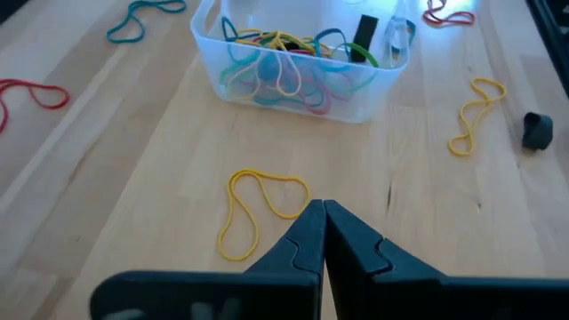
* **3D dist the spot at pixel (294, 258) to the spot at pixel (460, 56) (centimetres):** 43
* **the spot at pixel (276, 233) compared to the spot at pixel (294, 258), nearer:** spot at pixel (294, 258)
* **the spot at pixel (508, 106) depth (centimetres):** 34
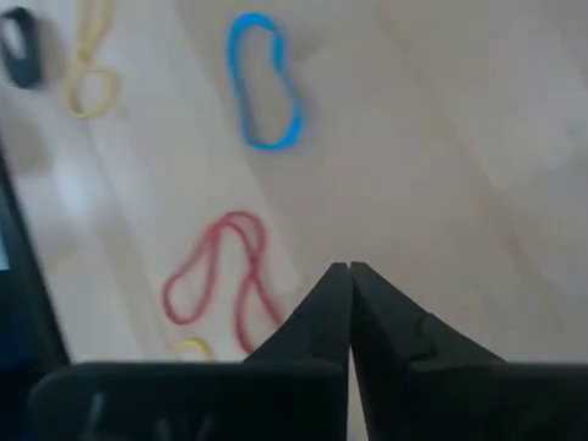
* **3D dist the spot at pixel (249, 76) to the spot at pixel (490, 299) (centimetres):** 16
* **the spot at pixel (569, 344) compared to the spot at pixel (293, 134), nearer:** spot at pixel (569, 344)
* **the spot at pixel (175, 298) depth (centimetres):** 23
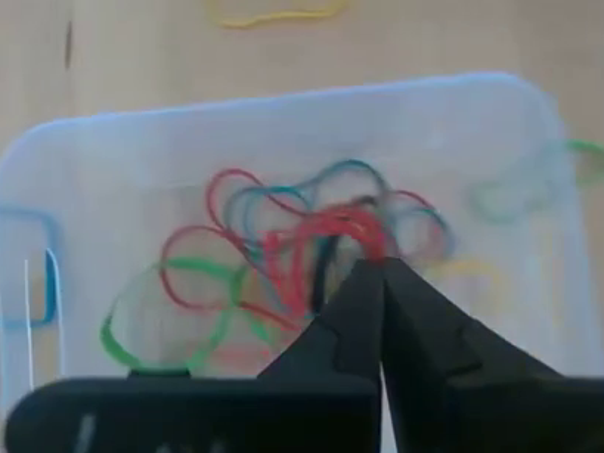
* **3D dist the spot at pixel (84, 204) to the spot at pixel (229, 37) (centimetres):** 11
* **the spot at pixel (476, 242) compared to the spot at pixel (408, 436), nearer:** spot at pixel (408, 436)
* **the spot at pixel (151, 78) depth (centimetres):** 25
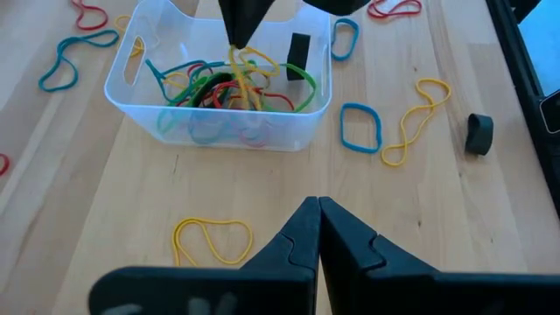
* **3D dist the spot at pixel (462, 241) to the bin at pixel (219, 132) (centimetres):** 26
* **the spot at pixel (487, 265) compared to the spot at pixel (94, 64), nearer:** spot at pixel (487, 265)
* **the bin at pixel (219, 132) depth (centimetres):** 27
